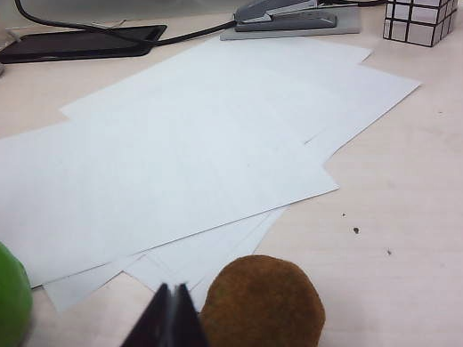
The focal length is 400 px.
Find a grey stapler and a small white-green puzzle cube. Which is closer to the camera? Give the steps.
Grey stapler: pixel (285, 11), depth ≈ 54.0 cm
Small white-green puzzle cube: pixel (421, 4), depth ≈ 43.5 cm
Compare the depths: 43.5 < 54.0
Closer to the camera: small white-green puzzle cube
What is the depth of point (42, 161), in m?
0.382
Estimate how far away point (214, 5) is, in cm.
65.6
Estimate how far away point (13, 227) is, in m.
0.314
